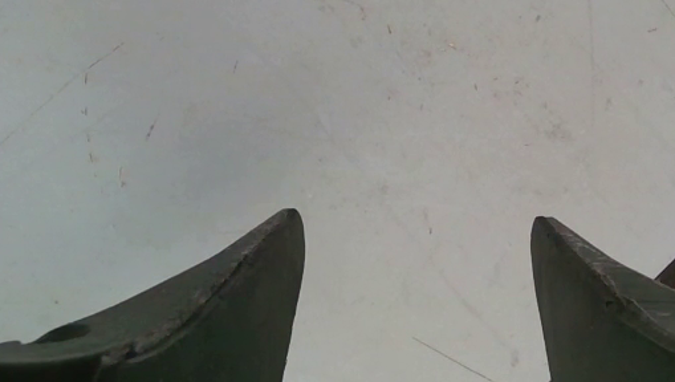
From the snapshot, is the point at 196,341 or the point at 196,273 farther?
the point at 196,273

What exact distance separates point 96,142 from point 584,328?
30.7 cm

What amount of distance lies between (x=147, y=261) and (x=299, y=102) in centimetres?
12.2

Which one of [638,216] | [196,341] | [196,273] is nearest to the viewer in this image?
[196,341]

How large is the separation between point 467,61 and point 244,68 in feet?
0.436

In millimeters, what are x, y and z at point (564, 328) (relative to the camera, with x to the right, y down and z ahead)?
(46, 28, 112)

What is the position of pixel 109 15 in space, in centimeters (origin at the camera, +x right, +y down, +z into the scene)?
(-13.1, -10.3, 34.7)

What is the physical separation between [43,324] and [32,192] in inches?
2.82

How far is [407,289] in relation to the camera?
0.329 metres

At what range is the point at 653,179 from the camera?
32.8cm

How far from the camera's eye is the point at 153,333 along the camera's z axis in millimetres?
80

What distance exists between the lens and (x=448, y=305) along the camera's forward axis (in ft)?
1.075

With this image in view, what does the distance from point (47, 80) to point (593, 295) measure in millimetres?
336

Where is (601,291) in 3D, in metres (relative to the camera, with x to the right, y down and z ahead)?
(0.043, 0.016, 0.089)

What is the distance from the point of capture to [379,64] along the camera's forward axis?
33.9cm

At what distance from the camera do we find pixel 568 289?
0.108 m

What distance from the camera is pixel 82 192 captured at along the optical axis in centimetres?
34.0

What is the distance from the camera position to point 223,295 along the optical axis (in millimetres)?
97

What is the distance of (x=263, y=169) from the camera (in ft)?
1.106

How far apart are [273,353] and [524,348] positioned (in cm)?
23.7

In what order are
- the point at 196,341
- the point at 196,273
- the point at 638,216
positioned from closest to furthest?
the point at 196,341 → the point at 196,273 → the point at 638,216

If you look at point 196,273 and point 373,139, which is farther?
point 373,139

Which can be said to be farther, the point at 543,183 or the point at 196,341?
the point at 543,183
